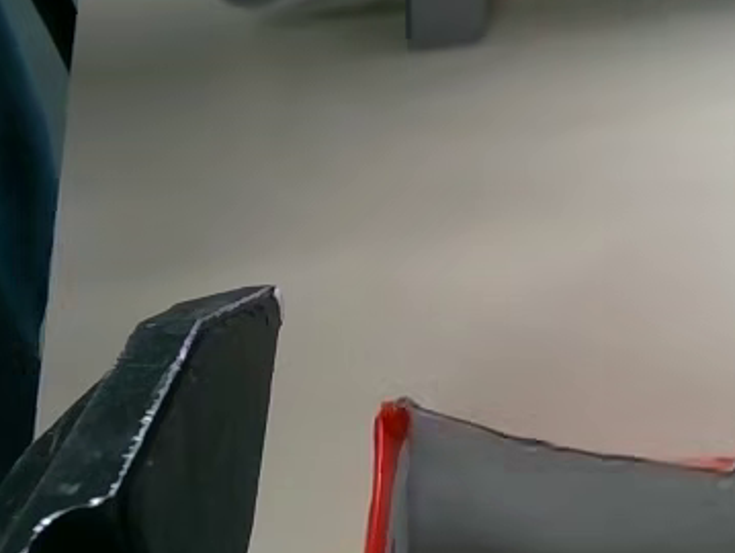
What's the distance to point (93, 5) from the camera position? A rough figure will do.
465 mm

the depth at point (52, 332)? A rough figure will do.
301 mm

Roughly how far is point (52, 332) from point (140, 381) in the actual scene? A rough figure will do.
247 mm

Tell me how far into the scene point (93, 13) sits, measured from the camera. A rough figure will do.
460 mm

